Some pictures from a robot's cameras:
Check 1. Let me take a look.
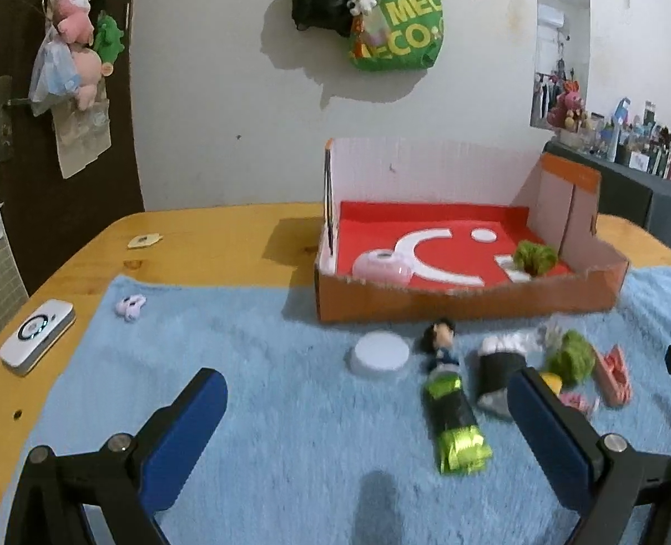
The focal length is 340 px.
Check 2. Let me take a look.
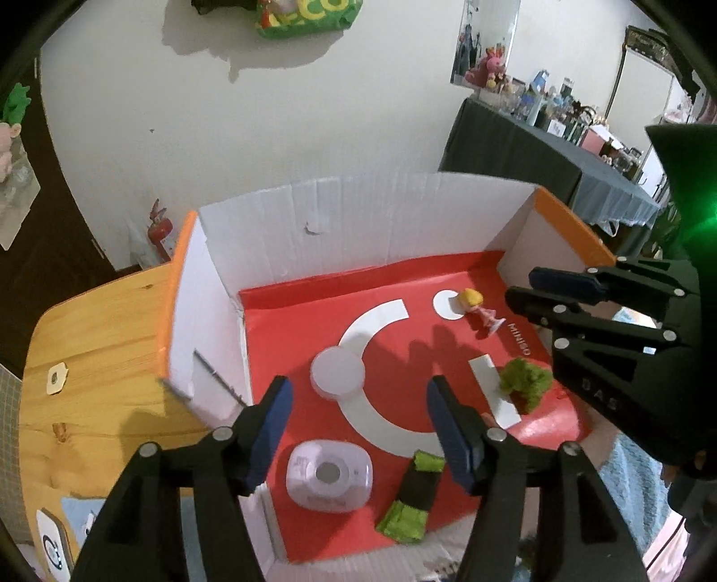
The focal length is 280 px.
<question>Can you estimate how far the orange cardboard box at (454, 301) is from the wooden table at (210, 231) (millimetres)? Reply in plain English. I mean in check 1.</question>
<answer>Straight line: 339 millimeters.</answer>
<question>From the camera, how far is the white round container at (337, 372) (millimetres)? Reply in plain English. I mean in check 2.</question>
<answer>The depth is 187 millimeters.</answer>
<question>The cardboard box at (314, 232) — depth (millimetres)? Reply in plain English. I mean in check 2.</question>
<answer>It's roughly 185 millimeters from the lens.</answer>
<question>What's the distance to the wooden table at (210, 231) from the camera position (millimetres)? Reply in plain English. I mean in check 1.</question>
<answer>Estimated at 439 millimeters.</answer>
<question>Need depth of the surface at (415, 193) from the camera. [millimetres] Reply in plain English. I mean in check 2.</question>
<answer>Maybe 182 millimeters.</answer>
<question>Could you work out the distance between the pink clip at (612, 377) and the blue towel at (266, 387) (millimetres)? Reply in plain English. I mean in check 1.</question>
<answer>approx 233 millimeters</answer>
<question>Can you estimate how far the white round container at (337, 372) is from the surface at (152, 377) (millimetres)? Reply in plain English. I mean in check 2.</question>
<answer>~166 millimeters</answer>
